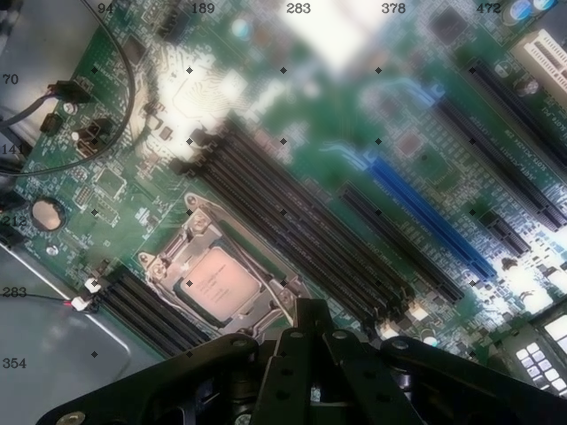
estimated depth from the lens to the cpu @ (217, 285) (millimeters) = 215
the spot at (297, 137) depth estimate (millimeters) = 185
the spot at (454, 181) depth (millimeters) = 178
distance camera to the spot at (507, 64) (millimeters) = 157
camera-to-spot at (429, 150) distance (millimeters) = 176
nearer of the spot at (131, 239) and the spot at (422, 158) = spot at (422, 158)
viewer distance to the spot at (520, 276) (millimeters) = 189
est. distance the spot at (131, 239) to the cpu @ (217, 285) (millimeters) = 65
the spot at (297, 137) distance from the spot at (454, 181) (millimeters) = 85
